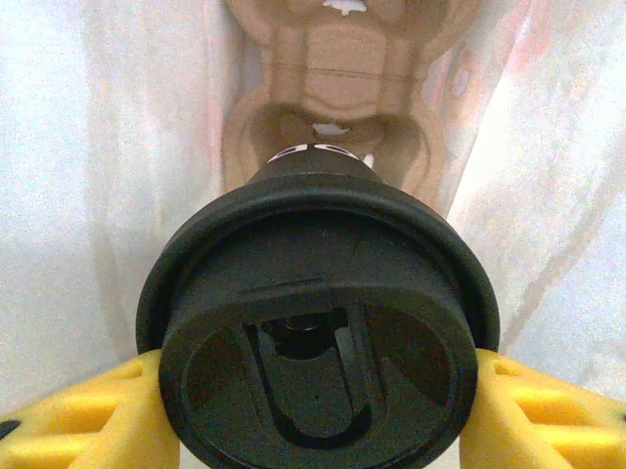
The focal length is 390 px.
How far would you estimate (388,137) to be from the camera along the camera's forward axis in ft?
0.750

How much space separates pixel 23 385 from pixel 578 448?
38.4cm

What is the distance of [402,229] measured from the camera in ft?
0.266

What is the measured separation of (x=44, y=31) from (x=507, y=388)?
255 mm

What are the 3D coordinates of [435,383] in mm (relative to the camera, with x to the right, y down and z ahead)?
(25, 31, 79)

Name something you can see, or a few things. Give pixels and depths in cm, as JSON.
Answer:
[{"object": "takeout coffee", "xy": [318, 332], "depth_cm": 7.8}, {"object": "brown cardboard cup tray", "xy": [337, 107], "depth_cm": 21.8}]

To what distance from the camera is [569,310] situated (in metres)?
0.286

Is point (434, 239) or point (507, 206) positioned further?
point (507, 206)

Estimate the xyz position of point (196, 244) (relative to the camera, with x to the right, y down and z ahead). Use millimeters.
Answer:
(-24, 2, 80)

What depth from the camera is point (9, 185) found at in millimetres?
234

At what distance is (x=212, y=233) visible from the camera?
3.17 inches

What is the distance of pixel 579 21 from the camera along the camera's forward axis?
7.91 inches

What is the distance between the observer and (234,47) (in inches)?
8.00

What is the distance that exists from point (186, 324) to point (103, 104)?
0.642ft

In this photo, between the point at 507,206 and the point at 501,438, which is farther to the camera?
the point at 507,206

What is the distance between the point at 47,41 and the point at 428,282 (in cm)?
23.3

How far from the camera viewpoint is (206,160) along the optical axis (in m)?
0.230
